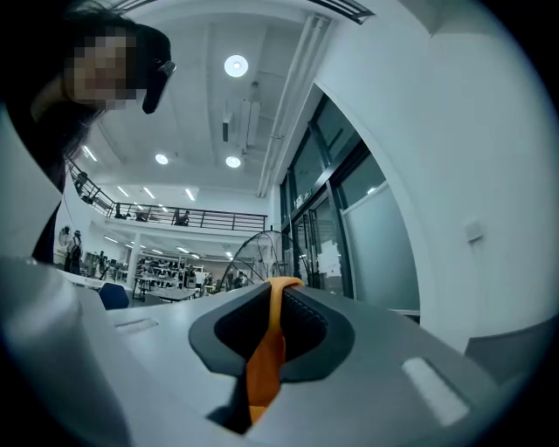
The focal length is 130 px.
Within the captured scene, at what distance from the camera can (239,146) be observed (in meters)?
3.86

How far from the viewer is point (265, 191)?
536.7 cm

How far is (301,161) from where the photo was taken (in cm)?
331.3

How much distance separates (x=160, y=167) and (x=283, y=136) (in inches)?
203.50

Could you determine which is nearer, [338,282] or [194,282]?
[338,282]

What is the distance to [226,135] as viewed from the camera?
3026mm

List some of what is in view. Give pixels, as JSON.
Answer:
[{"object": "orange strip", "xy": [265, 350]}]

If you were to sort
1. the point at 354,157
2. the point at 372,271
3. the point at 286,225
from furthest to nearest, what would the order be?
the point at 286,225 → the point at 354,157 → the point at 372,271

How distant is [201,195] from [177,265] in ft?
9.52

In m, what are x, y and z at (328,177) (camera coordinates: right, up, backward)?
(0.761, 0.635, -1.866)

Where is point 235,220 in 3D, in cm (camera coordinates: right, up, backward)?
(-164.0, -2.0, -495.4)

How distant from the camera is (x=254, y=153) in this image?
426.3 centimetres

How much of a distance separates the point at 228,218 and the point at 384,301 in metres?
5.01

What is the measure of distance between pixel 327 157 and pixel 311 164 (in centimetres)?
67.7

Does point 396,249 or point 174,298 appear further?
point 174,298

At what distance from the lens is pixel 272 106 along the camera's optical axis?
9.718 ft

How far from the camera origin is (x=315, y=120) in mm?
2583

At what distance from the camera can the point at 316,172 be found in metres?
2.52
